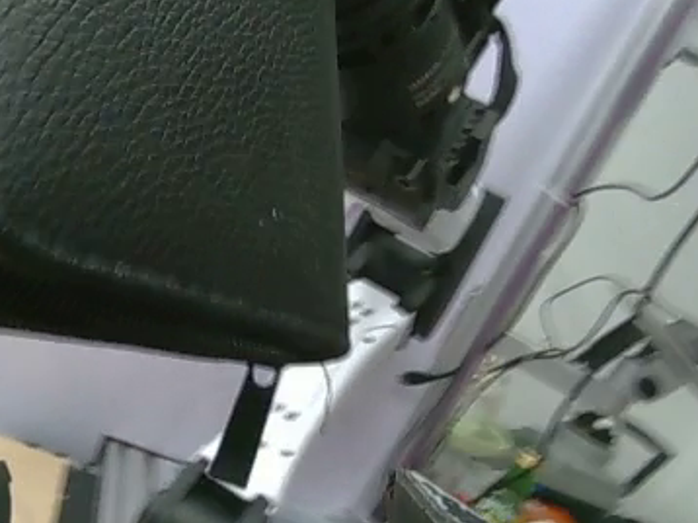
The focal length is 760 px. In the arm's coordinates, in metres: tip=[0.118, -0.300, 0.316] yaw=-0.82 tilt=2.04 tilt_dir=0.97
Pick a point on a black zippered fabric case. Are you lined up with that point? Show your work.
Black zippered fabric case: pixel (67, 96)
Spot straight below the gripper: (196, 490)
Error right in the picture ~ -0.044 m
Error up in the picture ~ -0.021 m (measured in the arm's xy plane; from this camera angle, the point appears above the landing spot)
Picture right, in the arm's axes = (cos(yaw), sin(yaw)) = (cos(-0.82), sin(-0.82)) = (0.682, -0.731)
Picture up, in the arm's axes = (-sin(yaw), cos(yaw)) = (0.731, 0.682)
Move = error right * picture right + error up * picture up = -0.044 * (0.682, -0.731) + (-0.021) * (0.731, 0.682) = (-0.045, 0.018) m
Goal = tip + move = (0.118, -0.300) + (-0.045, 0.018) = (0.073, -0.282) m
Length of the move = sqrt((-0.045)**2 + 0.018**2) = 0.048 m
Lined up (within 0.02 m)? 0.048 >= 0.02, so no
